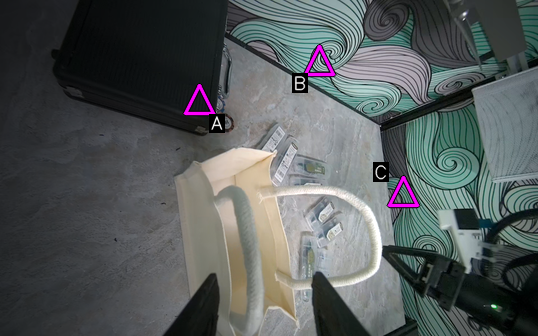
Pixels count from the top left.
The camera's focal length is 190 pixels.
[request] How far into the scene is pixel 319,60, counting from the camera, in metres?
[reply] About 0.588 meters
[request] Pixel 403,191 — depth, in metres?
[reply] About 0.789 meters
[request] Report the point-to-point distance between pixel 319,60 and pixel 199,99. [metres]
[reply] About 0.435 meters
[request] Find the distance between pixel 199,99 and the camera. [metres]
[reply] About 0.333 meters
